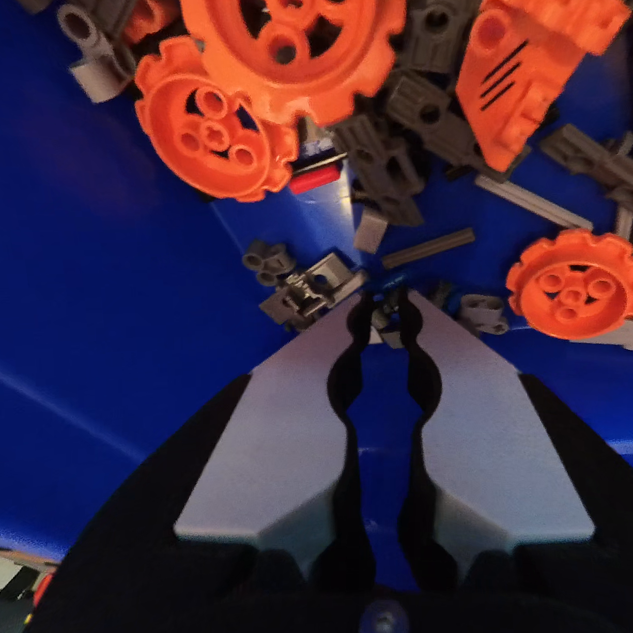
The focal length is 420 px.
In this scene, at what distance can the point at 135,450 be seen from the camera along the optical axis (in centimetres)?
11.5

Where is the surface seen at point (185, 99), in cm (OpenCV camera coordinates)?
(-3.0, -5.3, 11.4)

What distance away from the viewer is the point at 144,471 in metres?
0.077

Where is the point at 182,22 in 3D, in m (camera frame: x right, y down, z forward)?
(-0.028, -0.065, 0.105)

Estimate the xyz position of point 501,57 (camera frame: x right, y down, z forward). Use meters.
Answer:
(0.040, -0.054, 0.084)

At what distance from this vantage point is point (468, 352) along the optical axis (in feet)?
0.315

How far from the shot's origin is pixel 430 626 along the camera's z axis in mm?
45

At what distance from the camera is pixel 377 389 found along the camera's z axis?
16.9cm

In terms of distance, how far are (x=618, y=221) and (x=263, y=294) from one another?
0.401ft

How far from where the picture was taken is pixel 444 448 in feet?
0.237

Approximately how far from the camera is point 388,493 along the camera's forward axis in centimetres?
14.3

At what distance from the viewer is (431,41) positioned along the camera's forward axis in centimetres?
8.4

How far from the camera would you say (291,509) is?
6.6cm
